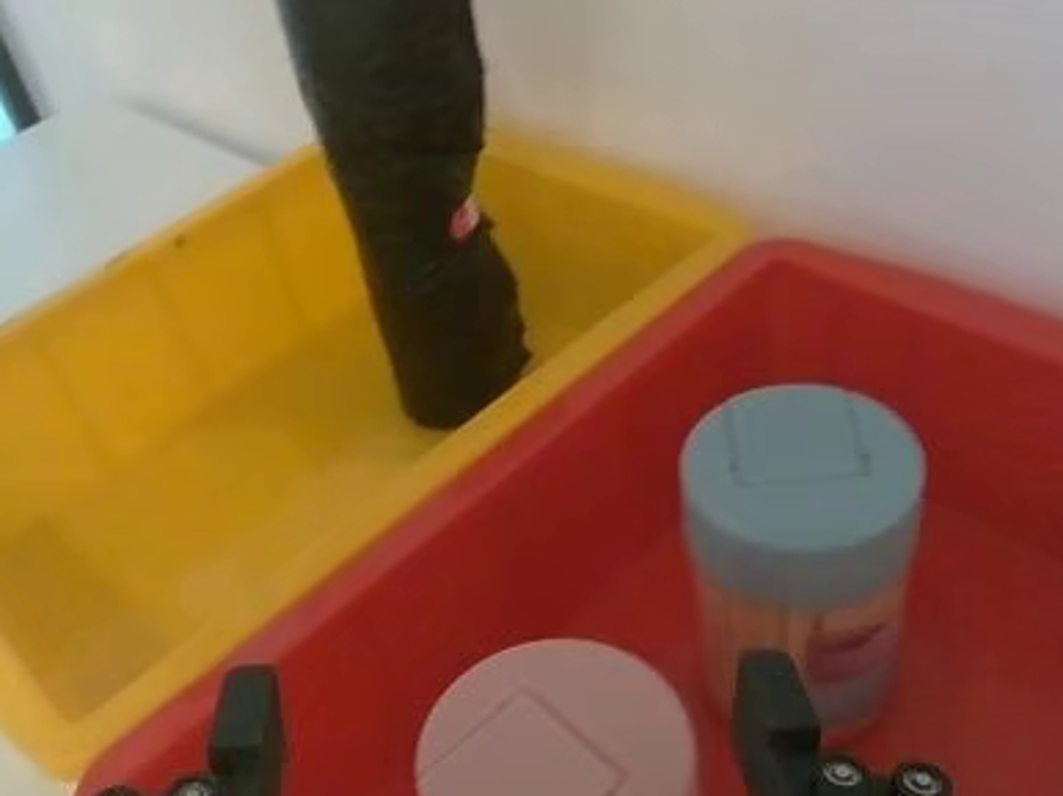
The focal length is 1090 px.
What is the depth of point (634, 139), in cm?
35.0
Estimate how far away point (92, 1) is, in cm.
56.7
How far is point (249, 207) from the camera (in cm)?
40.2
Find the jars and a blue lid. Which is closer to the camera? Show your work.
Jars: pixel (554, 772), depth ≈ 19.4 cm
Blue lid: pixel (800, 519), depth ≈ 22.6 cm
Comparison: 19.4 < 22.6
Closer to the camera: jars
